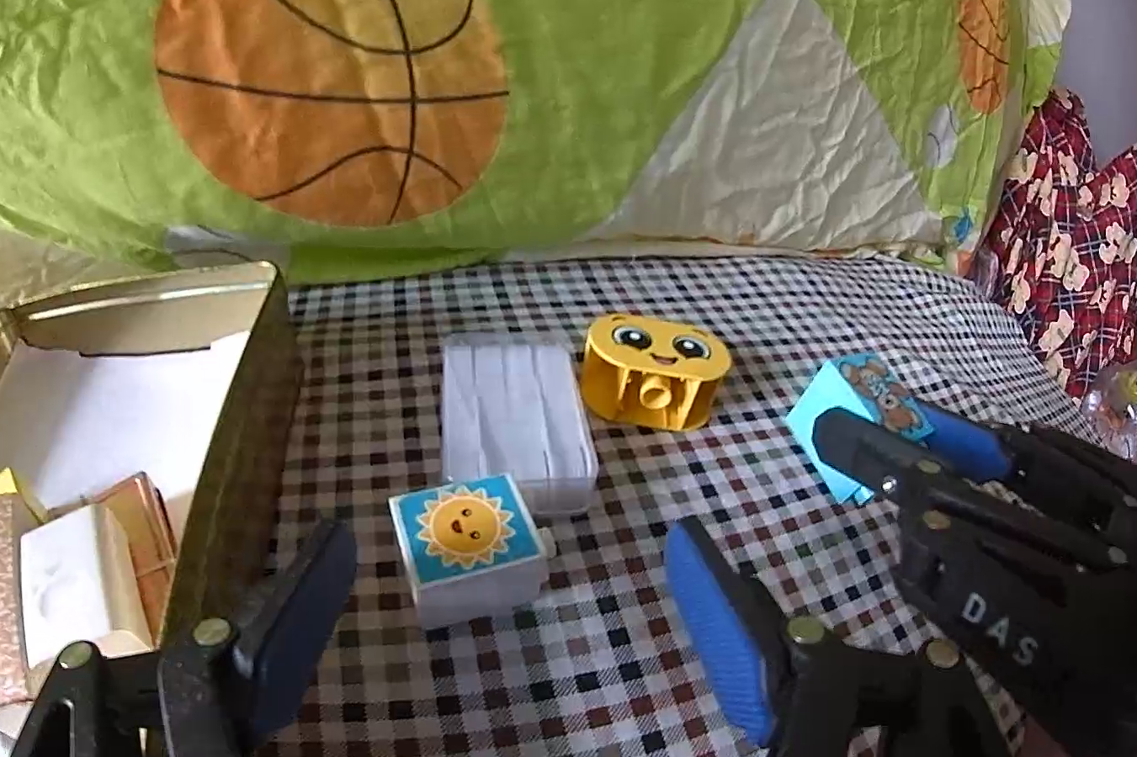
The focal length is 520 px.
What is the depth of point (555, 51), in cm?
19.5
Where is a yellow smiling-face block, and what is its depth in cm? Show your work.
Pixel: (652, 374)
Opposite edges: (584, 362), (717, 383)
Span in the image = sqrt((717 - 584)^2 + (383 - 362)^2) = 135 px
Real span ≈ 5.5 cm
Depth = focal length * real span / span in the image = 520 * 5.5 / 135 = 21.2 cm
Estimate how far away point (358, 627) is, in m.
0.142
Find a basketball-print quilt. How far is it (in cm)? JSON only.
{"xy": [353, 48], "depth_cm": 16.8}
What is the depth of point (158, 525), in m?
0.134
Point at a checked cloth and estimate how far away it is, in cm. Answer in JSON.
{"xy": [549, 754], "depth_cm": 11.6}
